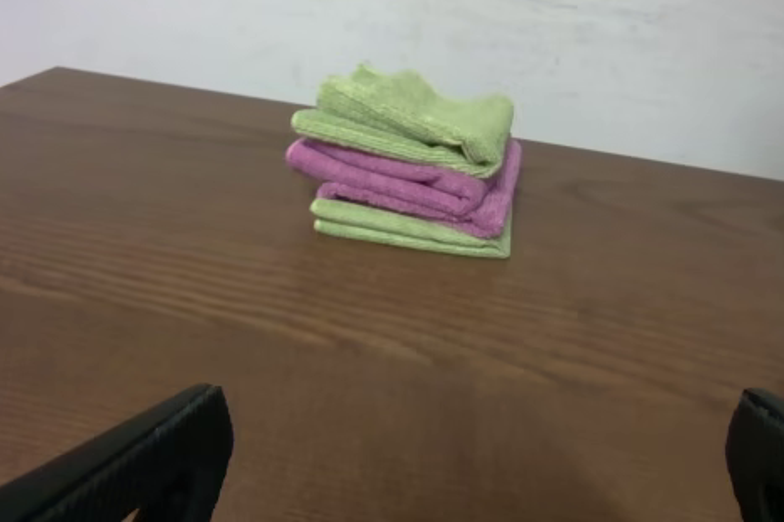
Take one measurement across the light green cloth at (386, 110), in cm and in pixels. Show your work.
Real size ≈ 14.0 cm
Edge pixels: (319, 94), (505, 140)
Apparent size = √((505 - 319)² + (140 - 94)²) = 192 px
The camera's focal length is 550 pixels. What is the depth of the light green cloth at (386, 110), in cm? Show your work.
Depth = focal length · real size / apparent size = 550 · 14.0 / 192 = 40.1 cm
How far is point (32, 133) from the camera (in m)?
0.51
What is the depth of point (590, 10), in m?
0.59
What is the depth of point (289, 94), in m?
0.68
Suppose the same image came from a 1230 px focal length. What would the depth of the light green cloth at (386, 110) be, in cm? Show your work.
Depth = focal length · real size / apparent size = 1230 · 14.0 / 192 = 89.7 cm
